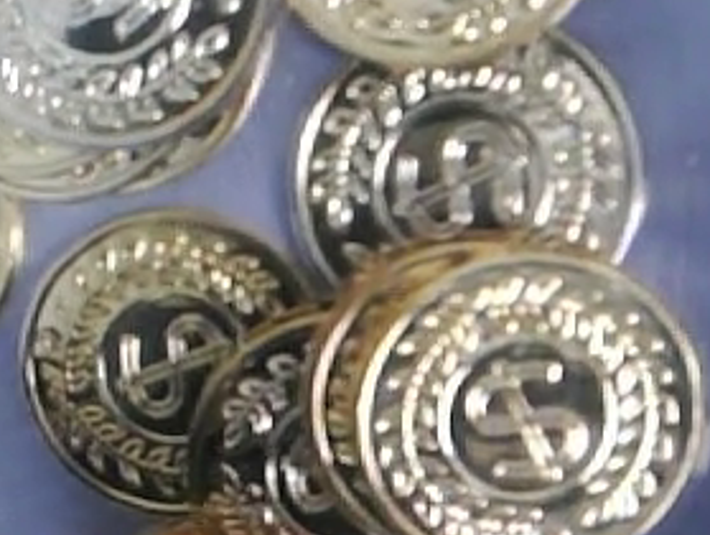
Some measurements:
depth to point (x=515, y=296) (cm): 13
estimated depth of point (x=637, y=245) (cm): 13
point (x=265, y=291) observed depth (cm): 13
